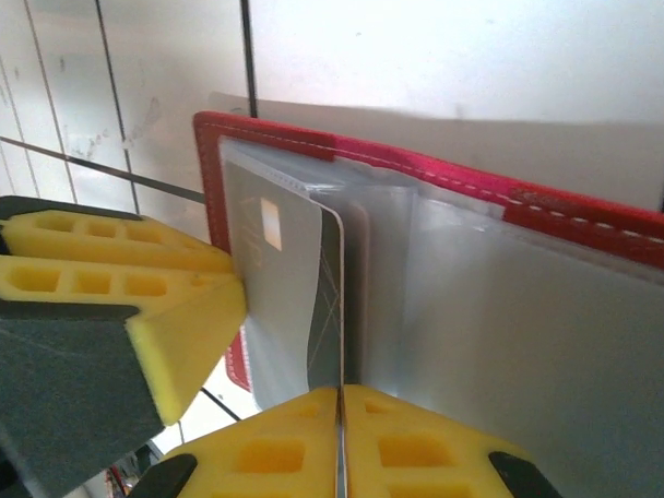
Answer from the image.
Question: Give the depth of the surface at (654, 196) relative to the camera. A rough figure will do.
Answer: 63 millimeters.

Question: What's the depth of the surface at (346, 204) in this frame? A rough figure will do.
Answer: 85 millimeters.

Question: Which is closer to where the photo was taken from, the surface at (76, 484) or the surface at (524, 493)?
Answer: The surface at (524, 493).

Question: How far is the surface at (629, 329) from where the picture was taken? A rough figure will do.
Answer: 66 millimeters.

